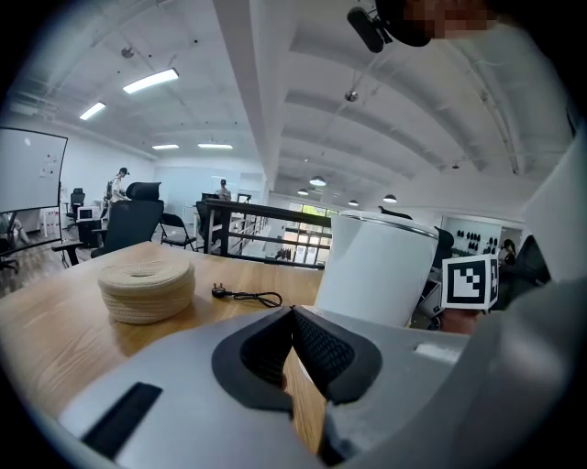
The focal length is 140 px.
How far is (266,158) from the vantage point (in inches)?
118.48

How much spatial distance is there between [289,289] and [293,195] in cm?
629.2

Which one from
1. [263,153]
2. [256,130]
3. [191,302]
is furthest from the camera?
[263,153]

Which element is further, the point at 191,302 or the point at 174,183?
the point at 174,183

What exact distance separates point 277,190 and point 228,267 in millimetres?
6134

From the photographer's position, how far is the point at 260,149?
247.2cm

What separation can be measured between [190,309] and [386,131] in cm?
487.3

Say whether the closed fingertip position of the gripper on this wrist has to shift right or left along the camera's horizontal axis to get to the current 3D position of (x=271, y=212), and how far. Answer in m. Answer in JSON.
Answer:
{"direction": "left", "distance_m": 0.169}

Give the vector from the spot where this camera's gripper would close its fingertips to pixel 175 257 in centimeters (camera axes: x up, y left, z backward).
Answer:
(-4.9, 52.4, -38.4)

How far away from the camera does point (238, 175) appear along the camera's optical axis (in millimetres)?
4864

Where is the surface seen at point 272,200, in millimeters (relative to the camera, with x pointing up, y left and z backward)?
(1637, 983, -6384)

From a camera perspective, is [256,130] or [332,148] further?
[332,148]

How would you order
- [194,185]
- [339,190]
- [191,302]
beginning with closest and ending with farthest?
[191,302] < [194,185] < [339,190]

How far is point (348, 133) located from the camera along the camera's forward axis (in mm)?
3444

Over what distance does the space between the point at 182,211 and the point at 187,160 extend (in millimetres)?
2071

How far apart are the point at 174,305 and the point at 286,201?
652.4 centimetres

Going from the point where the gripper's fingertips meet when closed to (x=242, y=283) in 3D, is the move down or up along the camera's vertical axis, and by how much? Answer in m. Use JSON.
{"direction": "down", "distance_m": 0.114}

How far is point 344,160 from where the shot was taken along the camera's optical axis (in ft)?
16.154

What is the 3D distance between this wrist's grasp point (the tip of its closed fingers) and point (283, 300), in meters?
0.320

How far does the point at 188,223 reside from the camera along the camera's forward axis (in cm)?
472.0

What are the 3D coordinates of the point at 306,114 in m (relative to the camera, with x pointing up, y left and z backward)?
(3.243, -0.352, -3.004)

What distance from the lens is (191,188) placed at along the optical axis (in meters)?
4.510

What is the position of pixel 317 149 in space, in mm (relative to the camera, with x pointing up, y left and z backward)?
(3124, -885, -4569)

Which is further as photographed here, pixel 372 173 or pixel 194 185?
pixel 372 173

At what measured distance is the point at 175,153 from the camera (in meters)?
4.161

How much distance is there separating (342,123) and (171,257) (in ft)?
14.748

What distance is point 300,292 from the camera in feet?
1.485
